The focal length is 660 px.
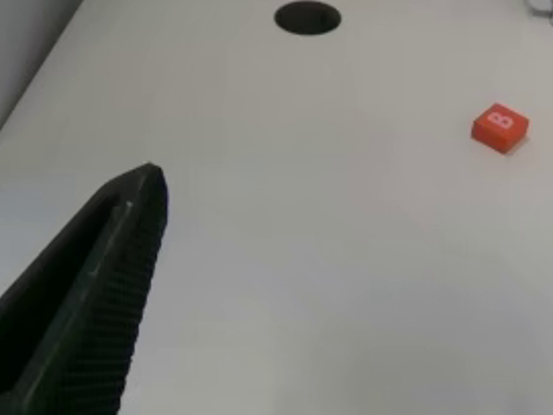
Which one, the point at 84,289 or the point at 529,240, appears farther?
the point at 529,240

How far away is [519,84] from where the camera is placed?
1.684 ft

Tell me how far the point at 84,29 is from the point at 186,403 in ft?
1.213

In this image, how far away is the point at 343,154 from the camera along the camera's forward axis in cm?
46.0

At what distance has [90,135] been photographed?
0.480 m

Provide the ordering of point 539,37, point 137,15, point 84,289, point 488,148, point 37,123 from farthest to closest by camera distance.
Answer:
point 137,15 → point 539,37 → point 37,123 → point 488,148 → point 84,289

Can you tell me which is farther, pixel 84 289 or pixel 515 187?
pixel 515 187

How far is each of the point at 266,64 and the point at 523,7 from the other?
256mm

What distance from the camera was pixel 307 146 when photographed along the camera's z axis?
46.7 centimetres

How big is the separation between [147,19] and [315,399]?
1.280 feet

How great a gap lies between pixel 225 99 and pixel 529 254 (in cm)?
25.2

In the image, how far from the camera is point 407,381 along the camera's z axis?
33.4cm

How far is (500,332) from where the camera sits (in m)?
0.353

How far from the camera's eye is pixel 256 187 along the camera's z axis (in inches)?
17.29

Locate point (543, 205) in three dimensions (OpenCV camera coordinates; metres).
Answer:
(0.178, -0.001, 0.419)

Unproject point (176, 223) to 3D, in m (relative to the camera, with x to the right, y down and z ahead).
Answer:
(-0.060, 0.010, 0.419)

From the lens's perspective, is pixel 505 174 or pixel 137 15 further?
pixel 137 15

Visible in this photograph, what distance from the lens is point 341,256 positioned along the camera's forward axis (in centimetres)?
39.4

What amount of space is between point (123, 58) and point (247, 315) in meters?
0.277

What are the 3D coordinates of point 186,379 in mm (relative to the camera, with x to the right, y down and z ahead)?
(-44, 87, 342)

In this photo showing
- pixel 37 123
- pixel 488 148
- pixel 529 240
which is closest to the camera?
pixel 529 240

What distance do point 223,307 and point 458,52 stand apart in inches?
12.38

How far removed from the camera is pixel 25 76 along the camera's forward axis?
1.772 ft
